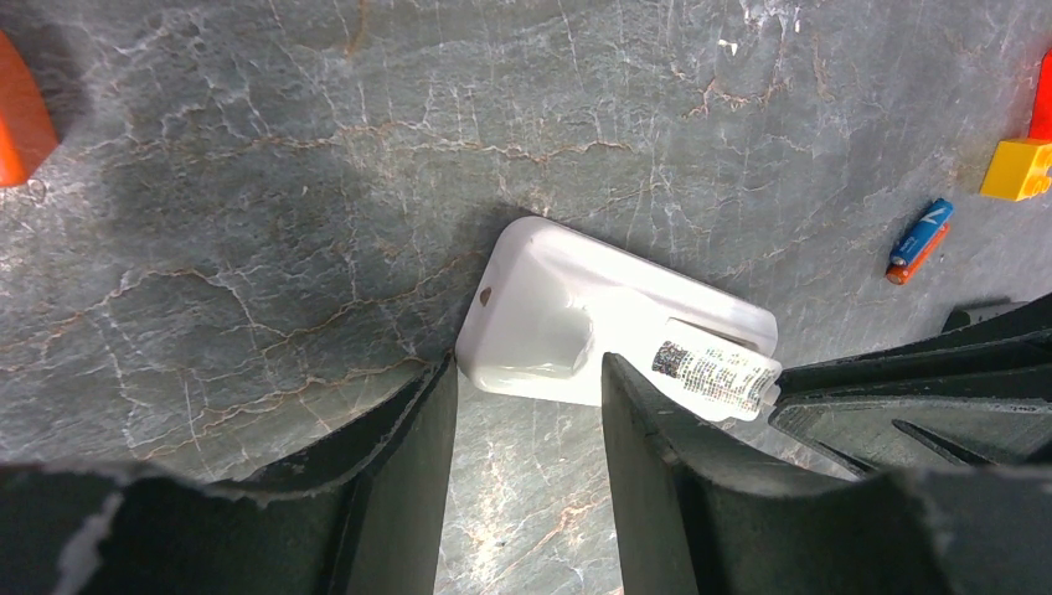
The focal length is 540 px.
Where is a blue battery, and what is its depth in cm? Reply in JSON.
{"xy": [919, 242], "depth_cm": 28.1}
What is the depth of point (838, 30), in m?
0.190
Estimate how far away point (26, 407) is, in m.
0.101
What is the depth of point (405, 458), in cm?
8.7
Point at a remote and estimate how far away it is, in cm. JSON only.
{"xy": [558, 310], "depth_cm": 14.3}
